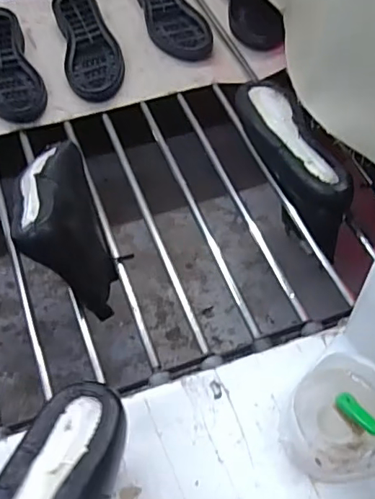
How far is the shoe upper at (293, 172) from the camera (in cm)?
65.5
